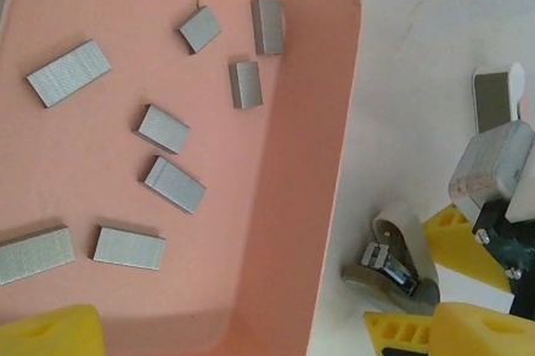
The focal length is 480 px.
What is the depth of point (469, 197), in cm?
18.0
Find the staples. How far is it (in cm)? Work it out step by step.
Position in the image: (163, 128)
Edges: (155, 144), (172, 115)
Apparent span = sqrt((172 - 155)**2 + (144 - 115)**2) = 34 px
Real span ~ 1.3 cm
Depth = focal length * real span / apparent span = 480 * 1.3 / 34 = 18.4 cm
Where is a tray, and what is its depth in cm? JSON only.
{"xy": [325, 175], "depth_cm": 19.7}
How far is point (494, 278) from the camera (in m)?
0.266
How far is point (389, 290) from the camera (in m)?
0.255
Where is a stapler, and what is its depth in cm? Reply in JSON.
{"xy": [394, 266], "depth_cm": 25.9}
